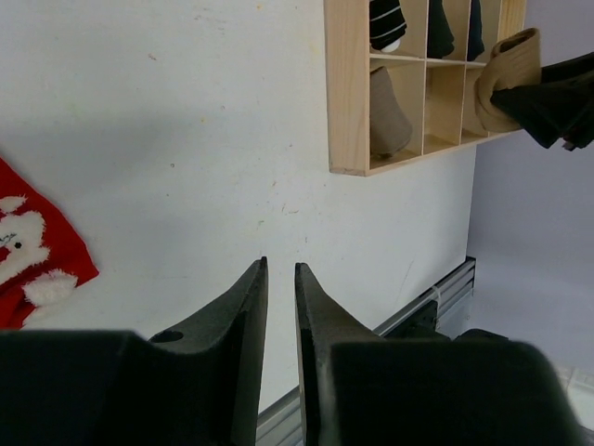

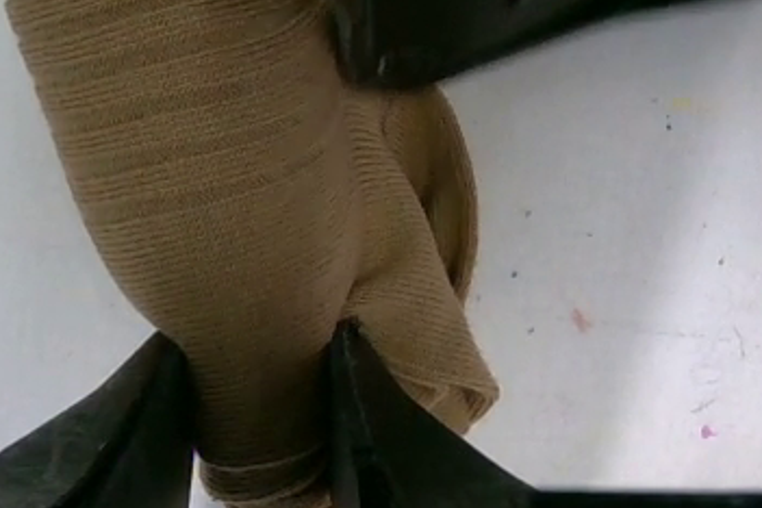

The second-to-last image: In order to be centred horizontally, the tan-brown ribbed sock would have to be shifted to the left.
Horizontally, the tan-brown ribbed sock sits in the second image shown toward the left.
